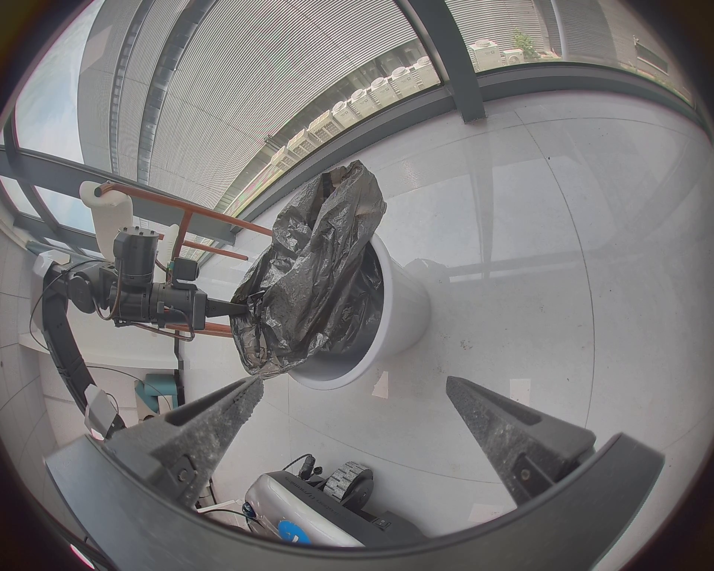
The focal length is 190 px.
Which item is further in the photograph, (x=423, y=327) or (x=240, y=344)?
(x=423, y=327)

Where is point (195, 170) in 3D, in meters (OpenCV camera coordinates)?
(-0.844, -0.610, 0.733)

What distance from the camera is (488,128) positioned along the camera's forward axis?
0.340 meters

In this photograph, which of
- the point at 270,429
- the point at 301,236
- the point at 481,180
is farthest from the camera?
the point at 270,429

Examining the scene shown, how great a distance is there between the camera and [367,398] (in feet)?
1.402

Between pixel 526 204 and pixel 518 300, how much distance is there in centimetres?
19.3

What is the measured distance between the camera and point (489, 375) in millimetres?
290

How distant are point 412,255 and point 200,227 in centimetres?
132.6

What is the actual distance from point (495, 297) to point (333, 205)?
321 millimetres

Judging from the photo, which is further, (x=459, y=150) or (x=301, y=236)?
(x=459, y=150)

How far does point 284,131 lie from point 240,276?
0.793 metres

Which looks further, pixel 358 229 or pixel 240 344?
pixel 240 344

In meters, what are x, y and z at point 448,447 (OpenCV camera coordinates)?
(0.186, 0.325, 0.296)

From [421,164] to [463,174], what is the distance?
0.406 ft

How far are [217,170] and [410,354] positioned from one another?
1.139 m

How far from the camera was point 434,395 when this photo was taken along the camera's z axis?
342 millimetres

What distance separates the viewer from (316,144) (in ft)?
2.162

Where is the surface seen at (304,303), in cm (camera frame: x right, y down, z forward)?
(-5.9, 1.9, 21.5)

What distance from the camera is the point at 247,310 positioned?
10.65 inches

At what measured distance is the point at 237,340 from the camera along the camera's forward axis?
0.259 meters

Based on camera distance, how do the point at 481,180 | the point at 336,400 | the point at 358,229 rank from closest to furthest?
the point at 358,229
the point at 481,180
the point at 336,400

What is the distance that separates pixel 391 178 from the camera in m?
0.496

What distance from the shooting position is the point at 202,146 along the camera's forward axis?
60.4cm
